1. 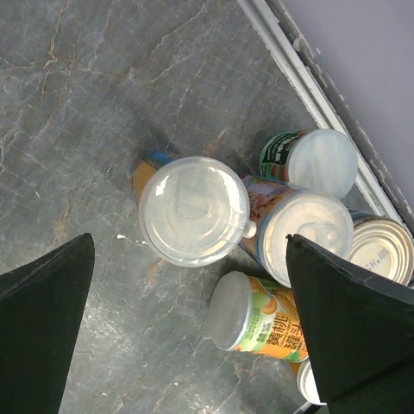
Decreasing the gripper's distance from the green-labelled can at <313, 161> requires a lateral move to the right.
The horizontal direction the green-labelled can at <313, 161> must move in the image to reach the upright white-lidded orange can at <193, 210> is left.
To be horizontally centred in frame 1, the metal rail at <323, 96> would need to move left.
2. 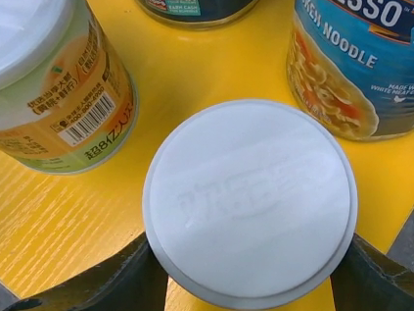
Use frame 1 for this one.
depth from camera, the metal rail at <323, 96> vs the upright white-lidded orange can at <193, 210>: farther
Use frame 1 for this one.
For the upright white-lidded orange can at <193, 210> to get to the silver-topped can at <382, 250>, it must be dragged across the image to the right.
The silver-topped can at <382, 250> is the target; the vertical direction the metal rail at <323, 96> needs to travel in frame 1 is down.
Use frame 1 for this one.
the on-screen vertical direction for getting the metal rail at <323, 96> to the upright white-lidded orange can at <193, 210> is down
